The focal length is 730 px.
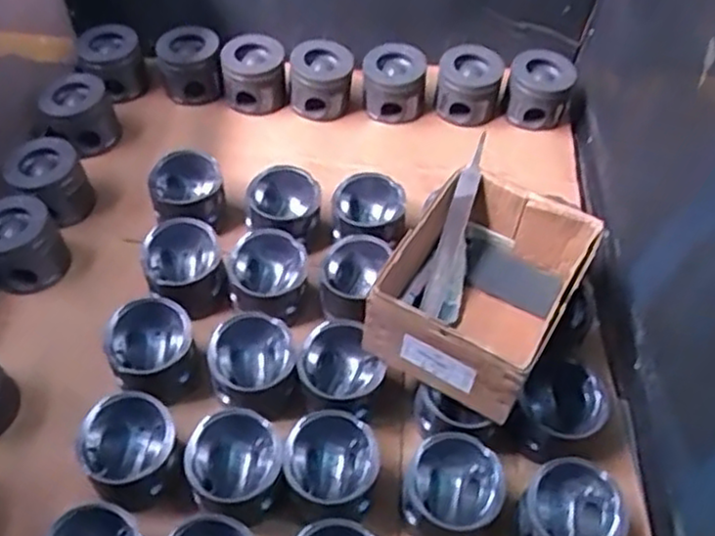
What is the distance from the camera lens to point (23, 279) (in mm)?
784

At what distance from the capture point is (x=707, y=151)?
2.742 feet

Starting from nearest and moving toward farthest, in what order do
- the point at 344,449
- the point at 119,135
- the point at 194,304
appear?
the point at 344,449 → the point at 194,304 → the point at 119,135

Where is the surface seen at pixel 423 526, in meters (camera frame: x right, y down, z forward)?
(0.060, 0.237, 0.673)

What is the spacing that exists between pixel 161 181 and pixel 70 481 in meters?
0.338

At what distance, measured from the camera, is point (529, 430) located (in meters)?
0.682

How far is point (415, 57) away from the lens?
97.7cm

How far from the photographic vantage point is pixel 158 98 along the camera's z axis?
993 mm

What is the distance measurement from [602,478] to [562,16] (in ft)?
2.017

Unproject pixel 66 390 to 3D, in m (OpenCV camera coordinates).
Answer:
(-0.303, 0.128, 0.752)

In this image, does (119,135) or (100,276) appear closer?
(100,276)

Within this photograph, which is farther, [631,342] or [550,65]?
[550,65]

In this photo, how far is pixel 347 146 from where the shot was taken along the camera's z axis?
3.265ft

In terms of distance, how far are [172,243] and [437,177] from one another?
353 millimetres

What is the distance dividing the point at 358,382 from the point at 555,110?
1.617ft

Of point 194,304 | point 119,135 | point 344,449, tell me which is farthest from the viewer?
point 119,135

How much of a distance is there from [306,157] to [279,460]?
456 mm

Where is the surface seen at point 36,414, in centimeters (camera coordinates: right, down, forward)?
(-33.0, 15.0, 74.1)

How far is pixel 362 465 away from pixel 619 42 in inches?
27.14

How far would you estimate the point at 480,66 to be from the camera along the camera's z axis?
0.972 meters

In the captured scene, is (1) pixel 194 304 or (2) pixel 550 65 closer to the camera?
(1) pixel 194 304

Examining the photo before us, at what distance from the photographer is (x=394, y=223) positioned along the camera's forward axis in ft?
2.679

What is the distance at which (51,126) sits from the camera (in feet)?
2.972
